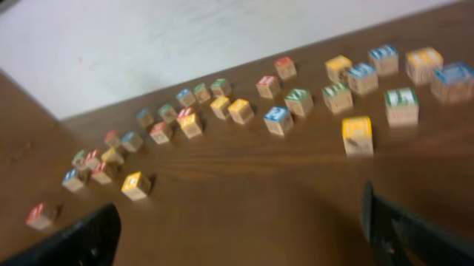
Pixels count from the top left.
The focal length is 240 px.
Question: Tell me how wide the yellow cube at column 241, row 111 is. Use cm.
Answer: 3.8 centimetres wide.

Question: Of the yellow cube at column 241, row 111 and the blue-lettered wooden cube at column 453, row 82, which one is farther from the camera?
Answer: The yellow cube, by depth.

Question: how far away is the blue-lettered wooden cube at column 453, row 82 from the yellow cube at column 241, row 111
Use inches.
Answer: Approximately 11.0 inches.

